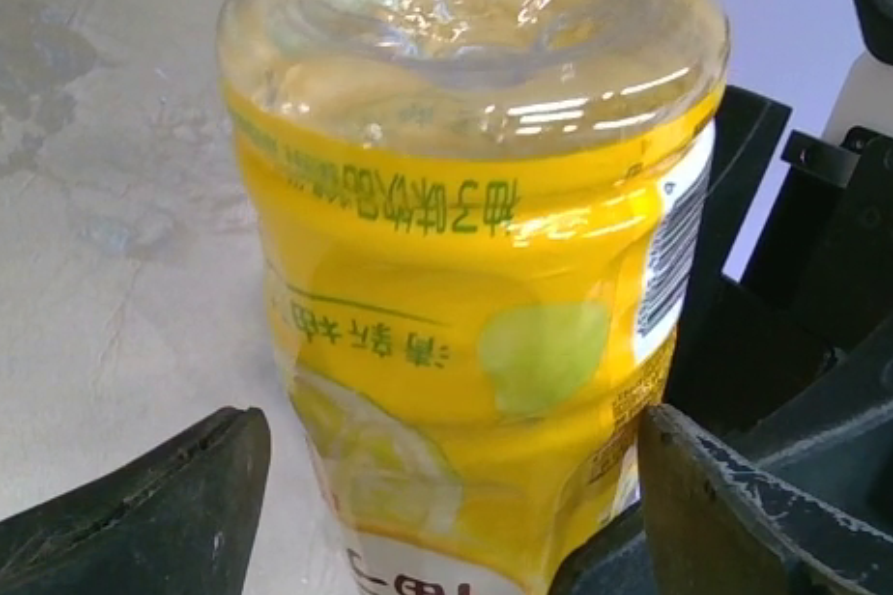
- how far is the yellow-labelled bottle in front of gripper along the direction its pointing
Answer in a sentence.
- The remaining forward travel before the fingers are even with the yellow-labelled bottle is 0.7cm.
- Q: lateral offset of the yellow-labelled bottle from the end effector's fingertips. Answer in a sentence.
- The off-center distance of the yellow-labelled bottle from the gripper centerline is 0.5cm right.
